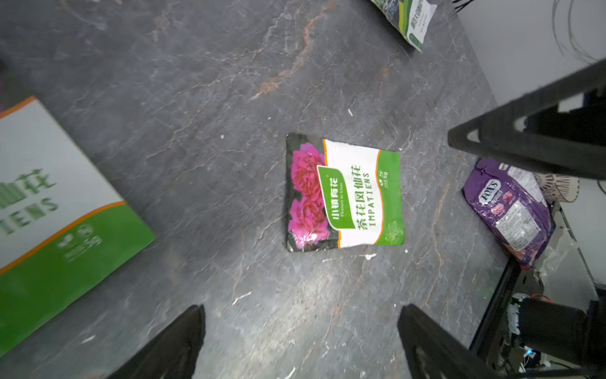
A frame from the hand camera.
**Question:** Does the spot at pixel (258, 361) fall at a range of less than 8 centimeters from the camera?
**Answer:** no

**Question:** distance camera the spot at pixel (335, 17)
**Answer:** 25.1 centimeters

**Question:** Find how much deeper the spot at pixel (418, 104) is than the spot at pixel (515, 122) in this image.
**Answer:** 18.4 centimeters

